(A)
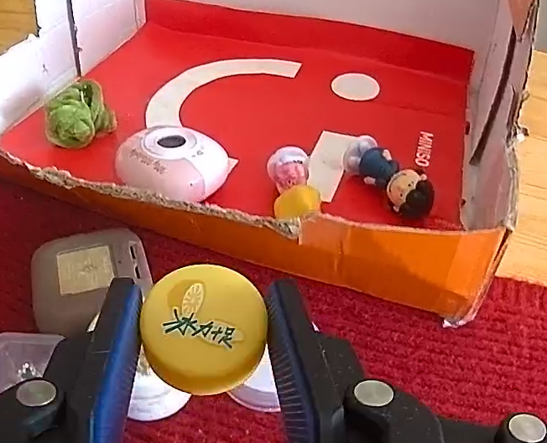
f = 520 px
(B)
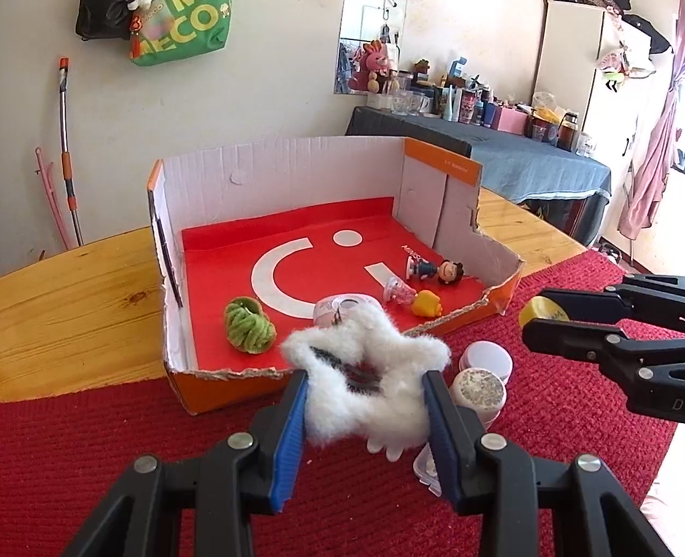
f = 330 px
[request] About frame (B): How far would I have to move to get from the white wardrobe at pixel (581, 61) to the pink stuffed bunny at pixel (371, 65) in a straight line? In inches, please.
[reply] 48.8
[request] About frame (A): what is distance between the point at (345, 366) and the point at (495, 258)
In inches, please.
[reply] 4.4
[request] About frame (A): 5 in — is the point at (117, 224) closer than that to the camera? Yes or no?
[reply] No
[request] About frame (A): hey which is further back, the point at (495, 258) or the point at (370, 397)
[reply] point at (495, 258)
